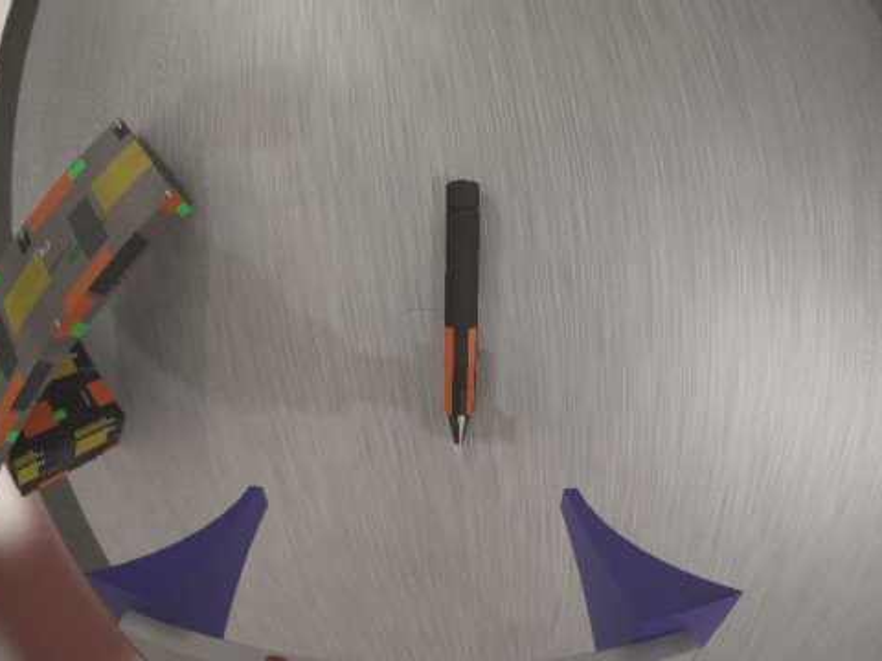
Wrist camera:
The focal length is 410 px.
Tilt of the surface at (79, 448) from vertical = 0 degrees
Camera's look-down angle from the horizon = 71 degrees
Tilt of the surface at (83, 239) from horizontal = 30 degrees
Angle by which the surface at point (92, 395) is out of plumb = 0 degrees
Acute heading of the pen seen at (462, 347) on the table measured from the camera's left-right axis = 90 degrees
